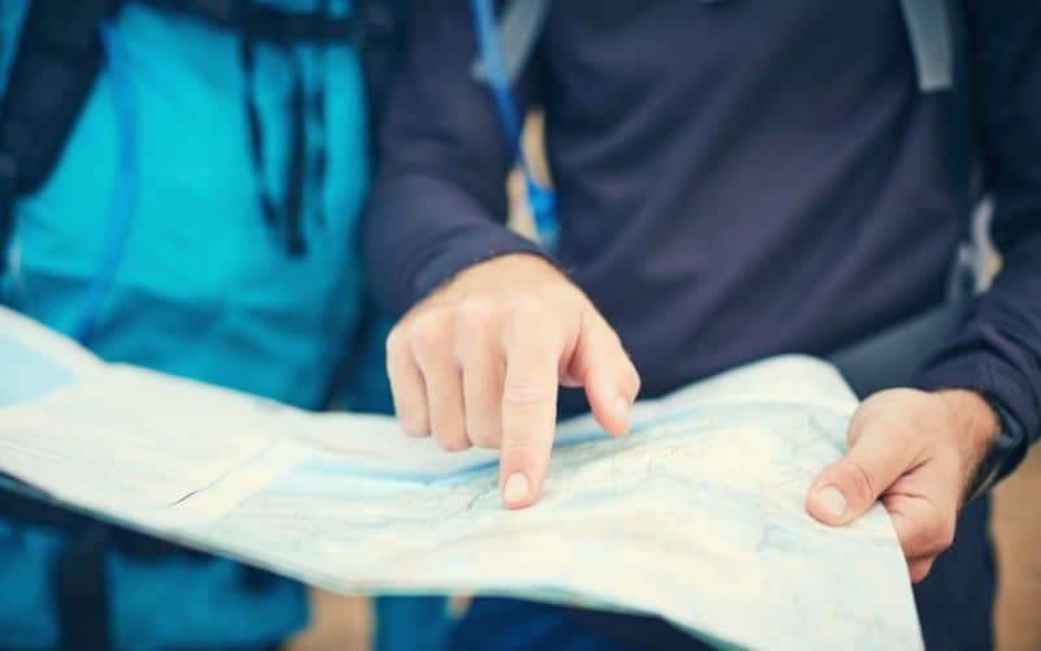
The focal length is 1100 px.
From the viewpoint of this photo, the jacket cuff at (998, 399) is 22.6 in away.
